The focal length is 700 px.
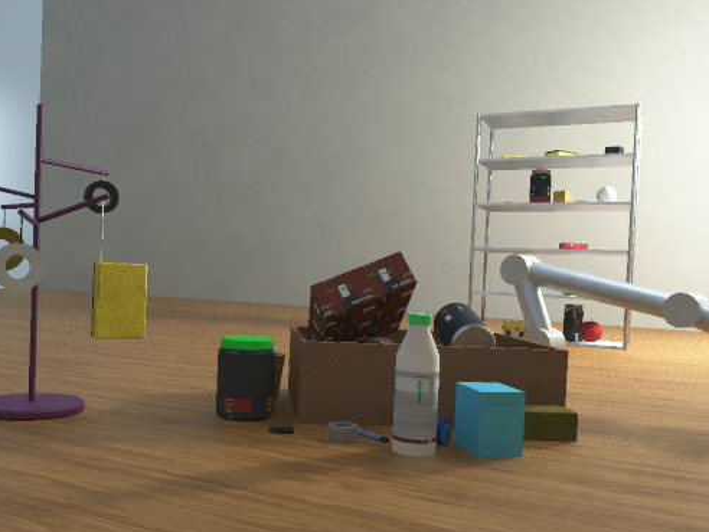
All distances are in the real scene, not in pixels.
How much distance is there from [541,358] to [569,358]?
1.142 m

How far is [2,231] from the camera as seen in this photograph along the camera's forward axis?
41.64 inches

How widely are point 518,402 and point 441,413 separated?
17.6 cm

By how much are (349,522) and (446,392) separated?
44.6 centimetres

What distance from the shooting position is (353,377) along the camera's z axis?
39.69 inches

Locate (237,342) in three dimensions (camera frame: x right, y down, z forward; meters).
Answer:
(-0.169, 0.110, 0.994)

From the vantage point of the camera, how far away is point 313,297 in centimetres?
109.6

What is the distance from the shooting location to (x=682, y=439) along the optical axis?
40.74 inches

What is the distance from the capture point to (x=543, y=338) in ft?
4.669

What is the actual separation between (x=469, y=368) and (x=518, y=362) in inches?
2.94

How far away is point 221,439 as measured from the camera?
0.883m

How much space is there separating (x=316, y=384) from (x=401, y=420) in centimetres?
18.2

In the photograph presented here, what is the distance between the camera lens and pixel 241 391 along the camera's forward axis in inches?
38.89

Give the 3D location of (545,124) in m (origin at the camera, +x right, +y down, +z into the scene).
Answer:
(0.754, -0.556, 2.833)

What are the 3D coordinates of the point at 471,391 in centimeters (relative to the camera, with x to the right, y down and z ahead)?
(14.9, 16.0, 88.7)

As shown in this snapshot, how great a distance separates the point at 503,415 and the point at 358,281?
0.326 meters

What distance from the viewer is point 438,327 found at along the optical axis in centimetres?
116.8

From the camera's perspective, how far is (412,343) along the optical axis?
2.826 ft
